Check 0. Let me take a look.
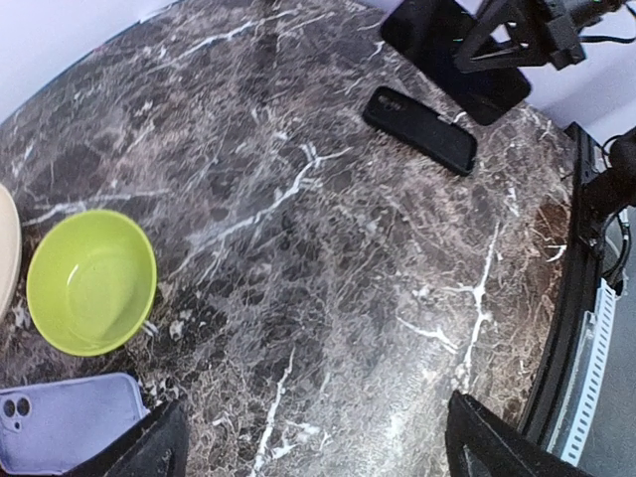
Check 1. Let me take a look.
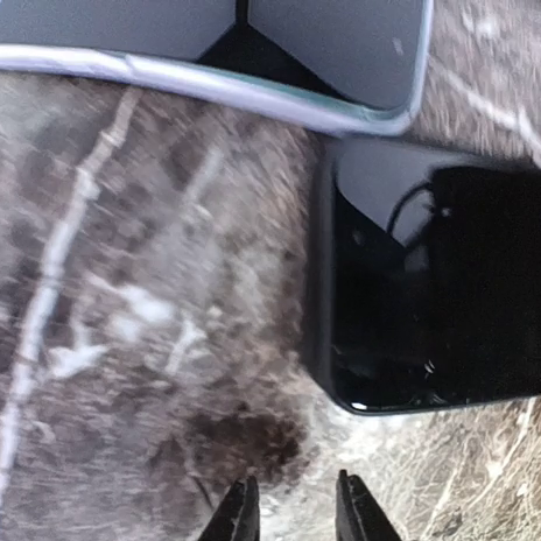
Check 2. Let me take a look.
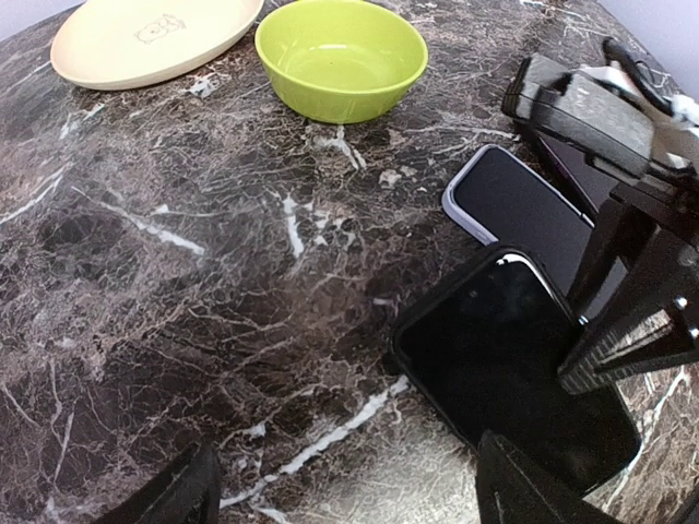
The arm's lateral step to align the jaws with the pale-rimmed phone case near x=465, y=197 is 2.9 inches to the right.
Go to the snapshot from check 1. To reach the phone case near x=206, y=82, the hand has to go left.
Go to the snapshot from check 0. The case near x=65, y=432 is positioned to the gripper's left.
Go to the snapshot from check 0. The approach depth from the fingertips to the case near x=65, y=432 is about 2.1 inches.
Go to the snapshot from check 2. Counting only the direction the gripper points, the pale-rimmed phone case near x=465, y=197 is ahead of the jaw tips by 6.1 inches.
